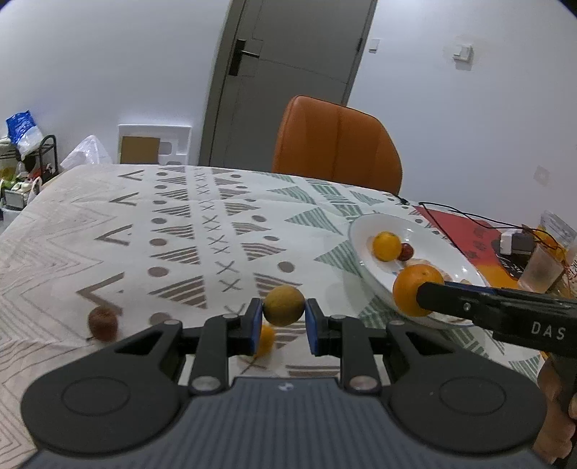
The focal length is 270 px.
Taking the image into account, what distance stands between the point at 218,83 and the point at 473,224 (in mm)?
1440

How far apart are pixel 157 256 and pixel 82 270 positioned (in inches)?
3.00

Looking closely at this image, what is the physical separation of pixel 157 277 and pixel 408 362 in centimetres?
20.3

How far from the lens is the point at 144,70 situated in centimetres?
112.9

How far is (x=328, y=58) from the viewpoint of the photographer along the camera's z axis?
54.84 inches

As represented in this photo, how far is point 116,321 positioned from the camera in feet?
0.51

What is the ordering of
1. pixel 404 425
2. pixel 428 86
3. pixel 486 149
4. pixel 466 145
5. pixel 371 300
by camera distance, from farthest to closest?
pixel 428 86 > pixel 466 145 > pixel 486 149 > pixel 371 300 > pixel 404 425

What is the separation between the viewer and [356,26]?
50.64 inches

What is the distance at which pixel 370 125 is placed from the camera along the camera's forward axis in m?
0.80

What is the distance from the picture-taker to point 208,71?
126.4 centimetres

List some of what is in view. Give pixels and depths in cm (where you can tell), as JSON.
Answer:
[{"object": "yellowish-green round fruit", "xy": [283, 306], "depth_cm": 14.7}, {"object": "plastic cup", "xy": [541, 269]}, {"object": "red mat", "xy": [465, 231], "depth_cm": 56.6}, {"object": "grey door", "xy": [289, 72], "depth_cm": 139.3}, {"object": "orange chair", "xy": [337, 144], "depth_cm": 78.9}, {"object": "patterned tablecloth", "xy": [173, 217], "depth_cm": 29.7}]

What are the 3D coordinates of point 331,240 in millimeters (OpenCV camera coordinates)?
(58, -2, 337)

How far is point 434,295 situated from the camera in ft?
0.50

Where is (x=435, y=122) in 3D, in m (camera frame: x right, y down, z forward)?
(0.668, -0.529, 0.975)

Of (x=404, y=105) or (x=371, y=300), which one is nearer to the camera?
(x=371, y=300)

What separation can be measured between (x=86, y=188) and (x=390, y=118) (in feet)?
4.59

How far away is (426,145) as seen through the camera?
1044 mm

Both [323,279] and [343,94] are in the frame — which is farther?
[343,94]
